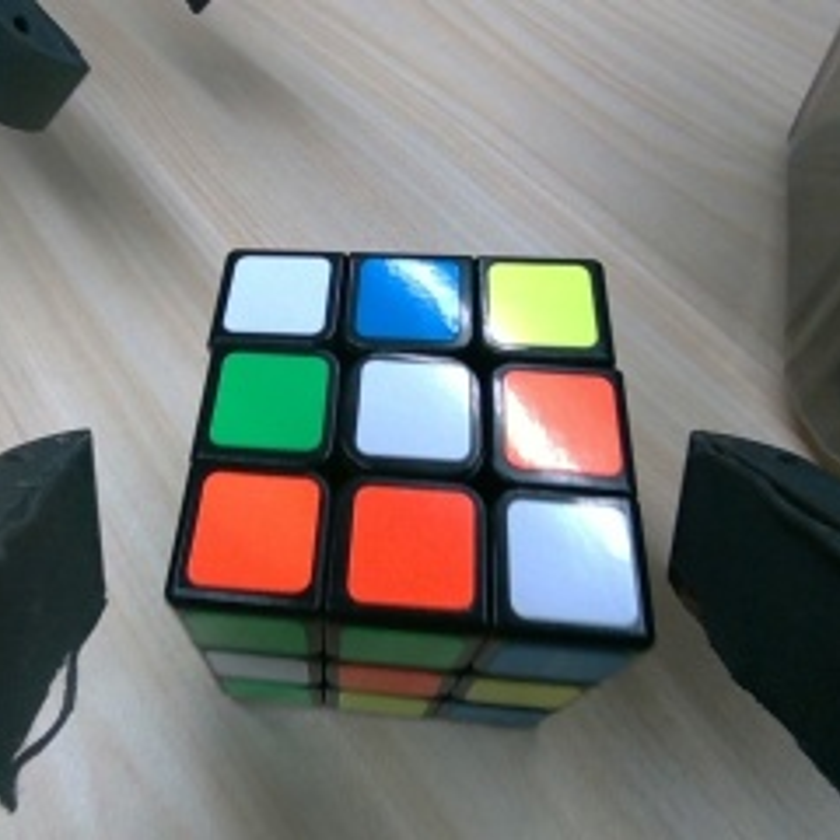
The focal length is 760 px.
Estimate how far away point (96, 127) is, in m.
0.216
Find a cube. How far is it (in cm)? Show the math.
Location: (411, 474)
Endpoints: (190, 480), (634, 494)
Span in the image = sqrt((634 - 190)^2 + (494 - 480)^2) = 444 px
Real span ≈ 4.7 cm
Distance from the camera = focal length * real span / span in the image = 760 * 4.7 / 444 = 8.0 cm
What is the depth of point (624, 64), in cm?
22.4
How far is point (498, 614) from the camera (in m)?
0.073
